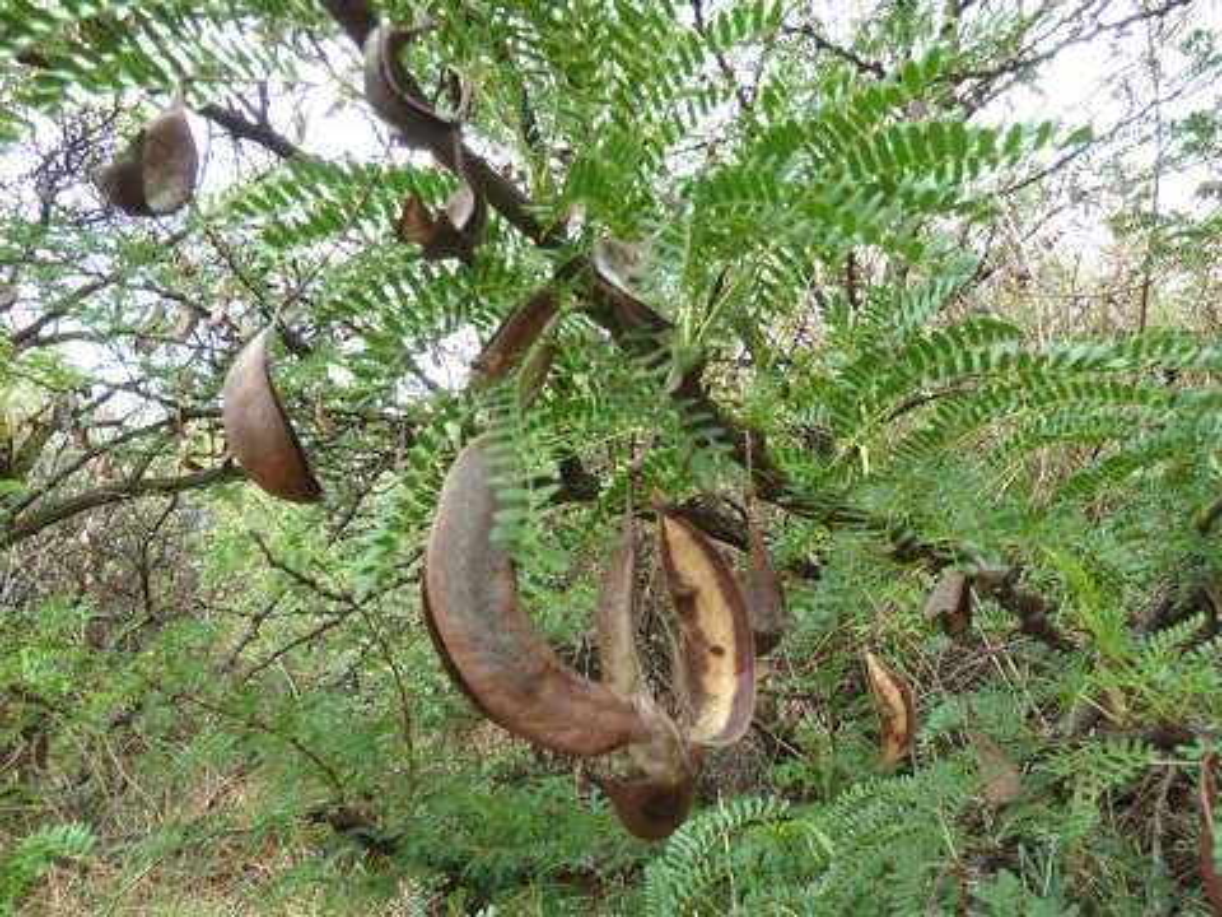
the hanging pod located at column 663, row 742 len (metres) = 0.10
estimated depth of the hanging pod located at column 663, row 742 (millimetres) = 479
